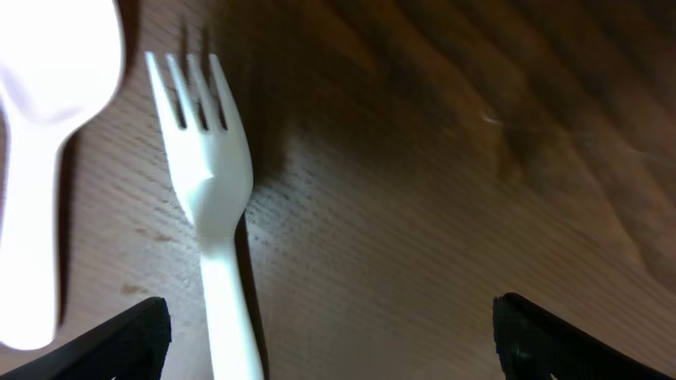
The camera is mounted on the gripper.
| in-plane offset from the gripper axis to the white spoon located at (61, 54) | Left 7.6cm, then up 6.5cm. |
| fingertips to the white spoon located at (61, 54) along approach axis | 3.0cm. |
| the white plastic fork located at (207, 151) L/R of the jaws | Left. |
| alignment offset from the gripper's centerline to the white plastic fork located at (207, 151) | Left 4.0cm, then up 3.7cm. |
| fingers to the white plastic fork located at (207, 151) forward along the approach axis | 2.8cm. |
